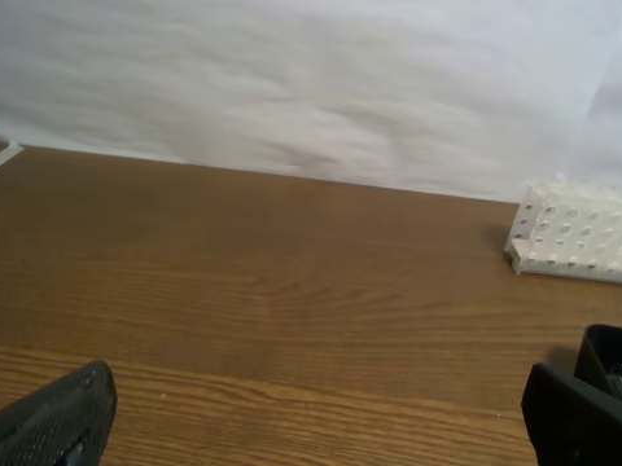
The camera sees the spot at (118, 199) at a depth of 535 millimeters.
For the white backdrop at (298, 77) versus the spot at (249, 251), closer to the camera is the spot at (249, 251).
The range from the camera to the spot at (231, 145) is 630 millimeters.
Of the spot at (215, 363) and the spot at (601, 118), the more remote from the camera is the spot at (601, 118).
